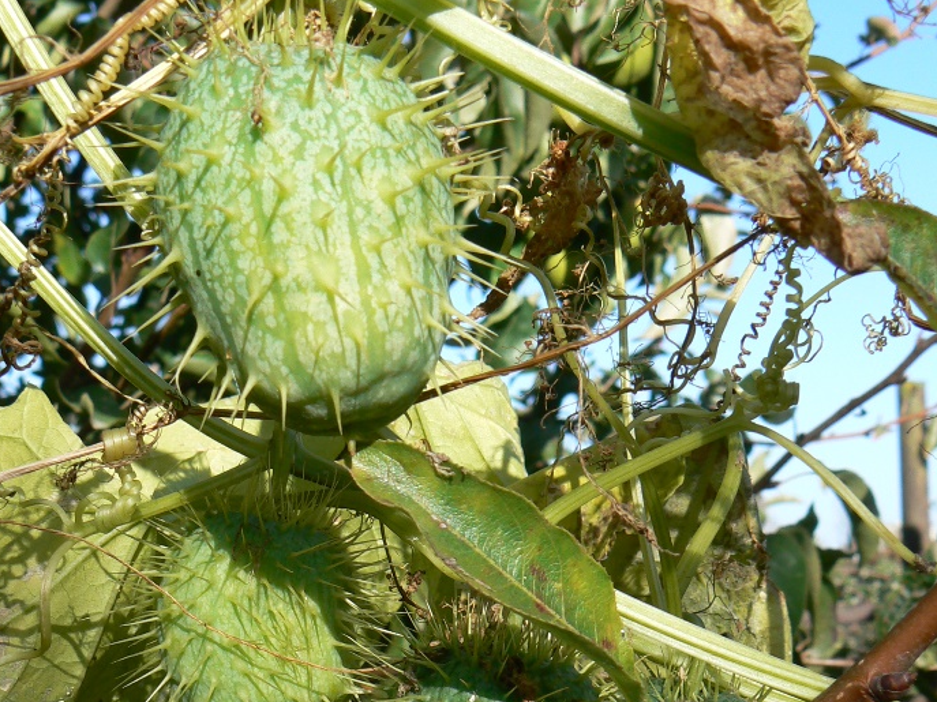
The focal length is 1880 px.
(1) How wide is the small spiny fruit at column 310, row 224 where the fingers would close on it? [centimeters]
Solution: 3.4 cm.
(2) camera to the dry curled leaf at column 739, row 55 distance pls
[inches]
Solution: 8.3 in.
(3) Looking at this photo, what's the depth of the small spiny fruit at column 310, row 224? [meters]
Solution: 0.215 m.
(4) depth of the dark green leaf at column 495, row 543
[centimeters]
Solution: 22.7 cm.
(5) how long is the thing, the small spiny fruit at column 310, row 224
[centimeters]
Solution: 4.8 cm.
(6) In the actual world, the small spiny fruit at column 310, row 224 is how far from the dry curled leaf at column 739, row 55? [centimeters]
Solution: 5.2 cm.
